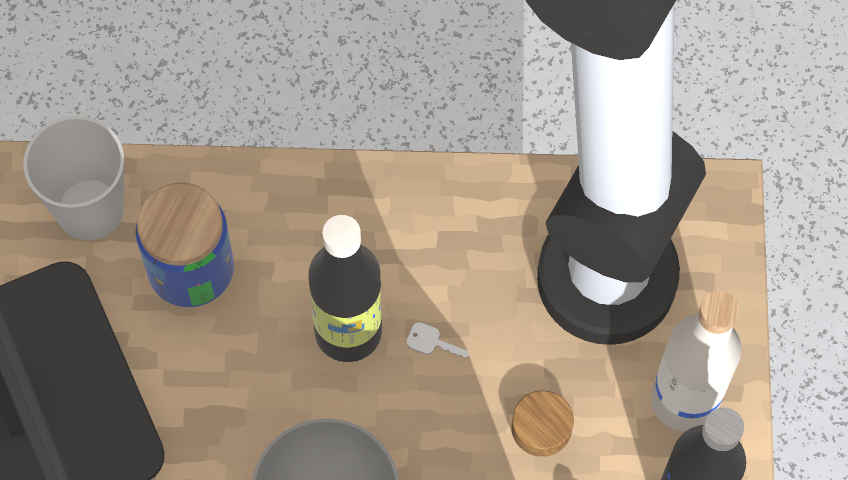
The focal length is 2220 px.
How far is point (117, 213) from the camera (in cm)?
197.2
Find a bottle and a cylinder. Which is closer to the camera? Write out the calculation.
Bottle: pixel (709, 450), depth ≈ 171.5 cm
Cylinder: pixel (542, 423), depth ≈ 191.0 cm
Compare the depths: 171.5 < 191.0
Answer: bottle
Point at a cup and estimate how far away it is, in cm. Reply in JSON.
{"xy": [78, 175], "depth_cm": 200.3}
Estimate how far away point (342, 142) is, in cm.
300.4
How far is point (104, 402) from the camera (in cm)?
192.9
